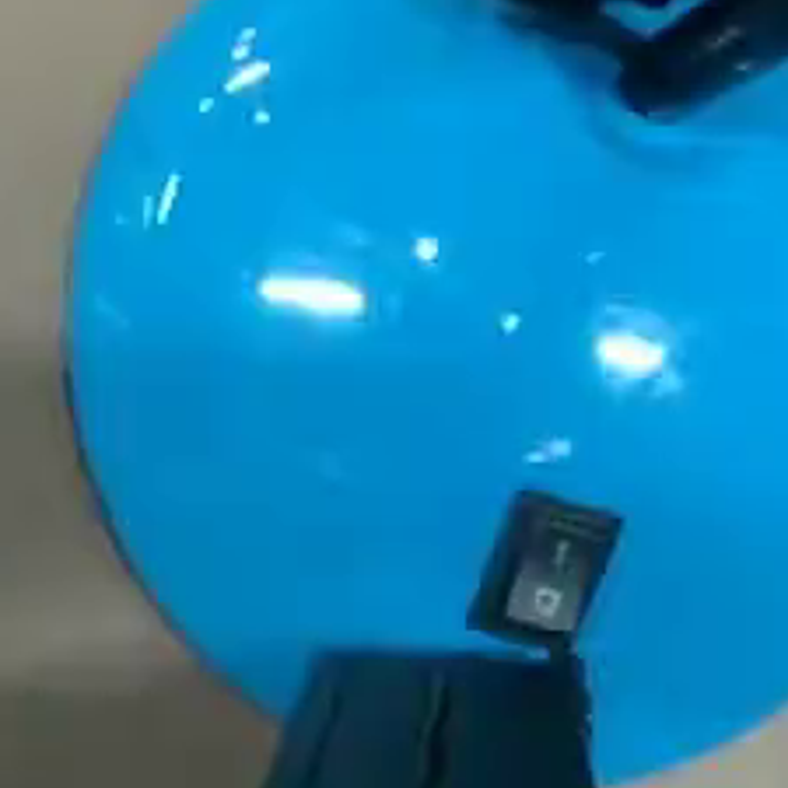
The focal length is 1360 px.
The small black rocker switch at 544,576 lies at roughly 17 centimeters from the camera.
